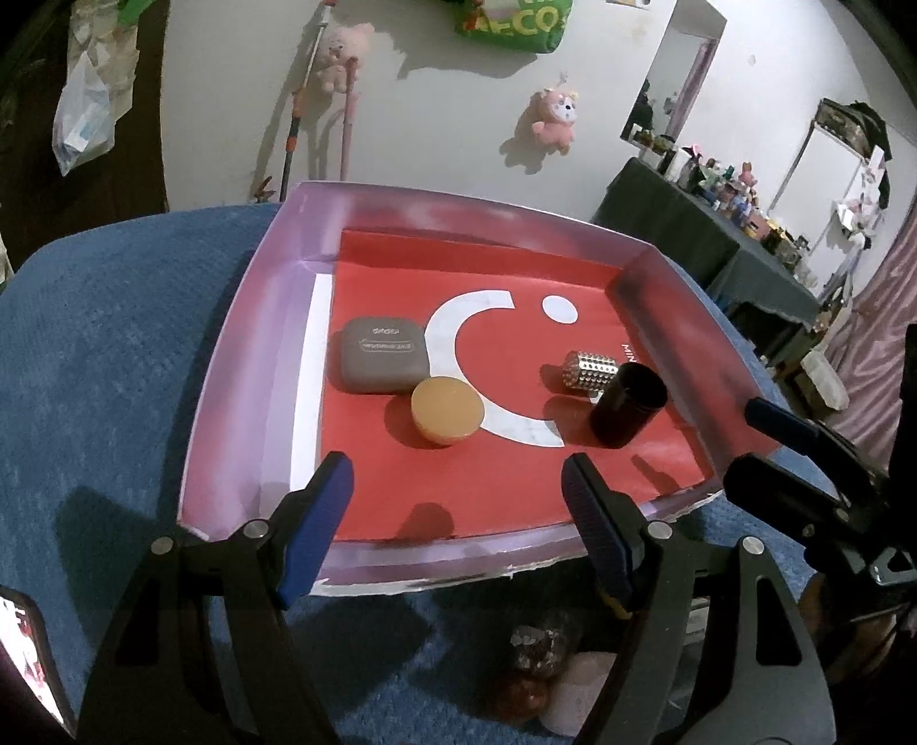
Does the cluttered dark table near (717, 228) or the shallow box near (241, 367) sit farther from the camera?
cluttered dark table
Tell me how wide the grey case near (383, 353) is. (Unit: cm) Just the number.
4.9
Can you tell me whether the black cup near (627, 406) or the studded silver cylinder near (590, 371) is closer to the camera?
black cup
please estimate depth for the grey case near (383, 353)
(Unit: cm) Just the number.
19.1
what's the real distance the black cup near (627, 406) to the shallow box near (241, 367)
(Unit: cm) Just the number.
19.9
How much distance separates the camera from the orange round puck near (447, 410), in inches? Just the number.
7.0
